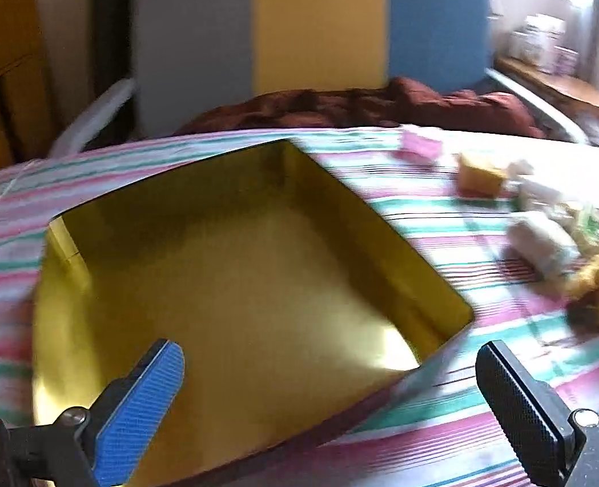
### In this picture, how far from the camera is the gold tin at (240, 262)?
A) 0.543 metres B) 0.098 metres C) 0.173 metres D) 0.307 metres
D)

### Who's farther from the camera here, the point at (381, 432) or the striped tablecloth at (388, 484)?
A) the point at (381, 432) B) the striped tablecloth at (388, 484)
A)

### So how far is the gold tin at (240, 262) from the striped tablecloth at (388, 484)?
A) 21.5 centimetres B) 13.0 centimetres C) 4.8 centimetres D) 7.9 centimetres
A)

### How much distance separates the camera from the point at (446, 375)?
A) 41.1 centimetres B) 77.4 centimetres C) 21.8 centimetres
C)

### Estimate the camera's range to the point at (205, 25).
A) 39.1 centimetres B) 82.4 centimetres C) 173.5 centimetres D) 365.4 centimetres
B)

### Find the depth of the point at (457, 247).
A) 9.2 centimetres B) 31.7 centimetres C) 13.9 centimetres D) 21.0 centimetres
B)

